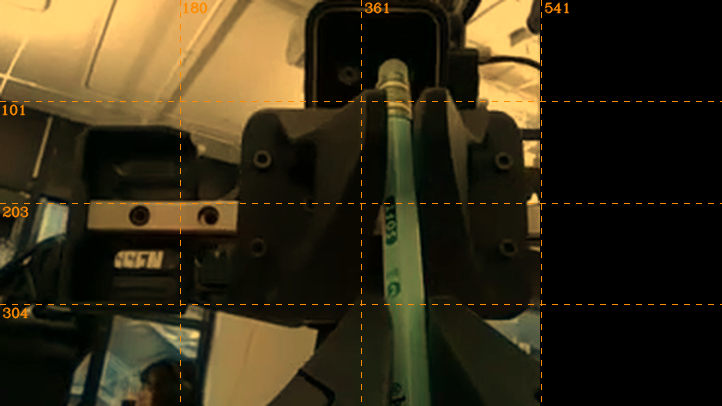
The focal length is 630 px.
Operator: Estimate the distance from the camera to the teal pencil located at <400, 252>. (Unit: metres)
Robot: 0.1 m.
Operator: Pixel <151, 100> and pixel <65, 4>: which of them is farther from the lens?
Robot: Pixel <151, 100>.
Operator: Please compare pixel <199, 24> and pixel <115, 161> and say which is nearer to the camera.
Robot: Pixel <115, 161>.
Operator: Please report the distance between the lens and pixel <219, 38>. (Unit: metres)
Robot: 3.4 m.
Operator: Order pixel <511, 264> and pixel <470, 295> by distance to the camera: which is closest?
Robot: Pixel <470, 295>.
